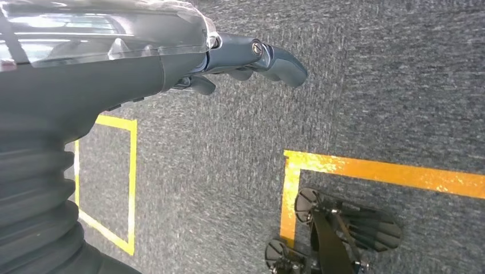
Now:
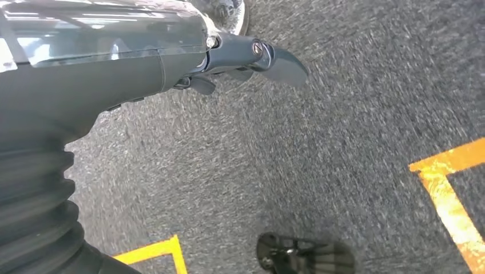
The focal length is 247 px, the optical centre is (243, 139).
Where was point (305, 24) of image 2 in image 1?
out of view
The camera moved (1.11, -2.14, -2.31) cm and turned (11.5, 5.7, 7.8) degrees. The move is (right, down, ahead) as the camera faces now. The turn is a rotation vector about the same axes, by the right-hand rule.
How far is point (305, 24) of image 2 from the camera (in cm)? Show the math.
Match in image 1: out of view, so can't triangulate
Depth ≈ 70.7 cm
